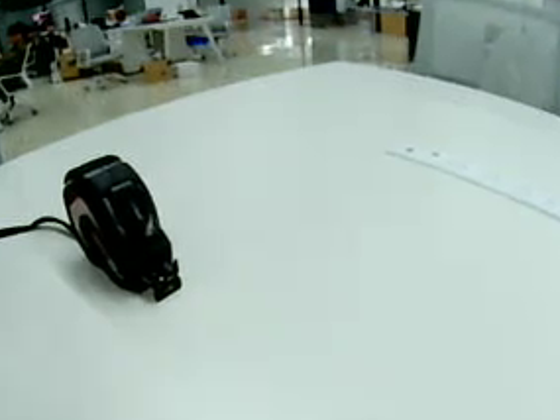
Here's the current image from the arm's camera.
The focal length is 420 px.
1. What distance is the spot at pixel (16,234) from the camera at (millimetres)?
354 millimetres
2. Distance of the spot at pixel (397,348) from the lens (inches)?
9.1 inches
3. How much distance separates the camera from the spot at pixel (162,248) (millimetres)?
276 millimetres
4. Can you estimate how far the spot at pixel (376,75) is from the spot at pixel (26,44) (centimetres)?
559.0 centimetres
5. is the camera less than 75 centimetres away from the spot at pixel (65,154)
yes
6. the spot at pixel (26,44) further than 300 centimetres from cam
yes
